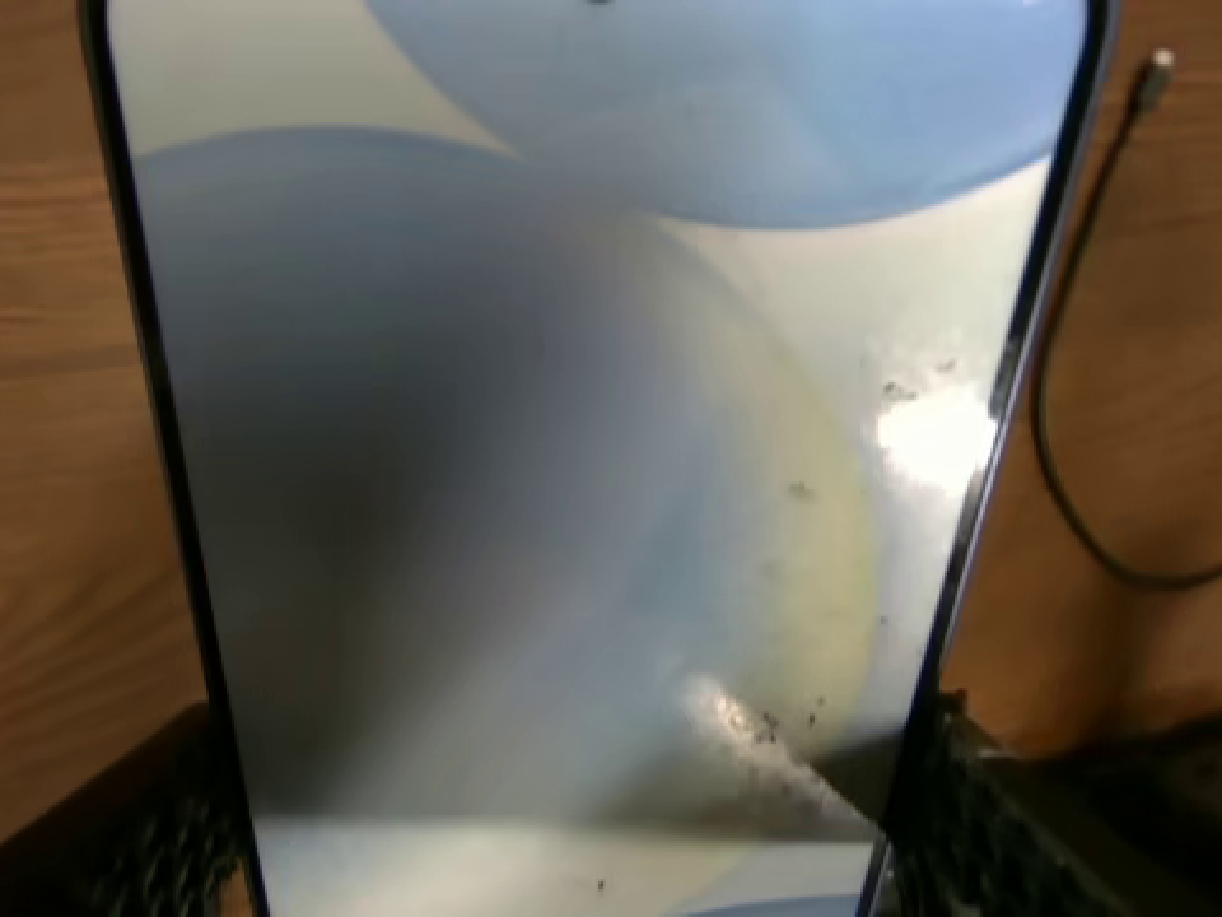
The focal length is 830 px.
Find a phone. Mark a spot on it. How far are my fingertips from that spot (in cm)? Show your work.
Where the fingertips would meet: at (528, 753), depth ≈ 9.5 cm
Phone: at (589, 258), depth ≈ 6.6 cm
Ahead = object depth − fingertip depth = 6.6 − 9.5 = -2.9 cm
Right of the fingertips ≈ 0.5 cm
Down from the fingertips ≈ -5.0 cm
Total distance = √(ahead² + right² + down²) = √((-2.9)² + 0.5² + (-5.0)²) = 5.8 cm
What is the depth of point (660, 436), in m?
0.073
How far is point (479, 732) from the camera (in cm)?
8.9
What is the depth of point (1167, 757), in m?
0.469
